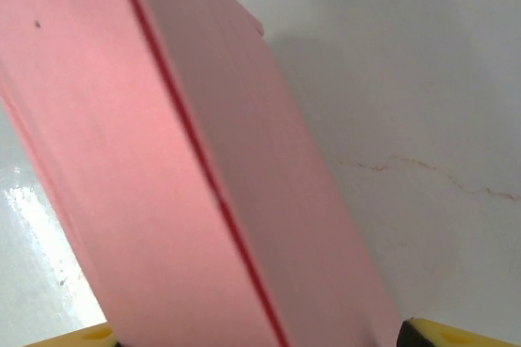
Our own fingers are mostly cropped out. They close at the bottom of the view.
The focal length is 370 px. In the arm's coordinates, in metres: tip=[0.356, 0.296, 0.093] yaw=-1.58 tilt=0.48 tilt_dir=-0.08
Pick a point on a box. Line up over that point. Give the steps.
Box: pixel (208, 212)
Spot straight below the gripper: (277, 335)
Error right in the picture ≈ -0.013 m
Error up in the picture ≈ 0.032 m
Picture right, in the arm's axes = (cos(yaw), sin(yaw)) = (cos(-1.58), sin(-1.58)) = (-0.009, -1.000)
Picture up, in the arm's axes = (-sin(yaw), cos(yaw)) = (1.000, -0.009)
Move = error right × picture right + error up × picture up = -0.013 × (-0.009, -1.000) + 0.032 × (1.000, -0.009) = (0.032, 0.013) m
New position = tip + move = (0.356, 0.296) + (0.032, 0.013) = (0.388, 0.309) m
Length of the move = √(0.032² + 0.013²) = 0.035 m
Lined up already (within 0.02 m)? 0.035 ≥ 0.02, so no
